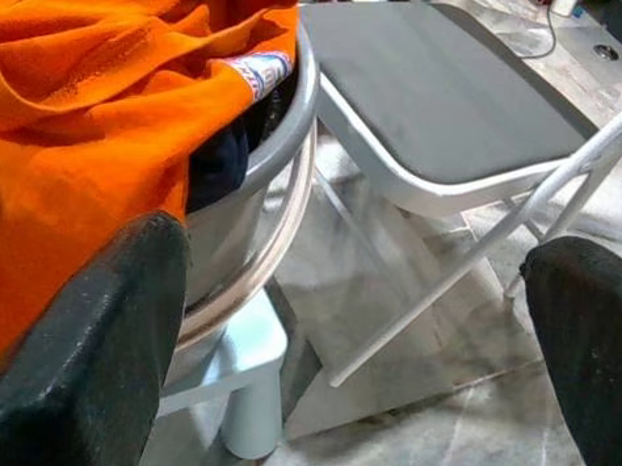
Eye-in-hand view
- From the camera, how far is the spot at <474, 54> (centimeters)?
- Somewhere near 80.0 cm.
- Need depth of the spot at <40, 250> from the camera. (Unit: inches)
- Depth: 8.0 in.
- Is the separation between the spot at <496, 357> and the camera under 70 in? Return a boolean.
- true
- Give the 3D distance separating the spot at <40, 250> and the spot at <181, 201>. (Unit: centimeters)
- Approximately 5.7 cm.
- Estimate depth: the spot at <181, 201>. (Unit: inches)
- Estimated at 8.6 in.
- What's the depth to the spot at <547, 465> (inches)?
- Somewhere near 33.2 in.
